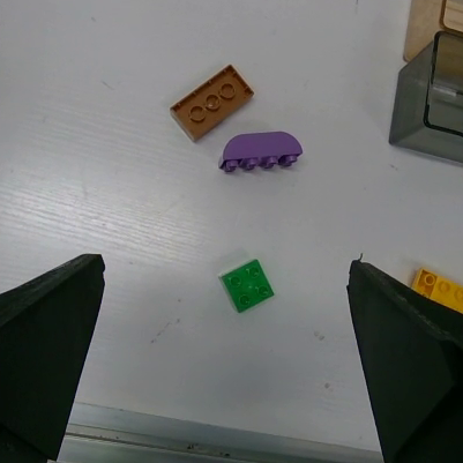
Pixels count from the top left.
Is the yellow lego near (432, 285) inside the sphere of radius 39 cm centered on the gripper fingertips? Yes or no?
Yes.

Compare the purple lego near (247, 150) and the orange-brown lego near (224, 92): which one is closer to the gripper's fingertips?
The purple lego.

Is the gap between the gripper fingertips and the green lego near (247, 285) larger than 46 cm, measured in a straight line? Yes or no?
No.

